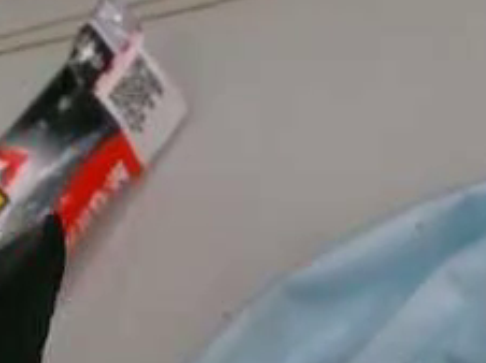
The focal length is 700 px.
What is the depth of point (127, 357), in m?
0.195
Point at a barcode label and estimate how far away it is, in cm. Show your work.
Position in the image: (145, 104)
Edges: (117, 119), (170, 83)
Apparent size = sqrt((170 - 117)^2 + (119 - 83)^2) = 64 px
Actual size: about 2.1 cm
Depth = focal length * actual size / apparent size = 700 * 2.1 / 64 = 23.0 cm
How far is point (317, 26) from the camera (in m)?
0.243
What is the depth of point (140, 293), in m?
0.205
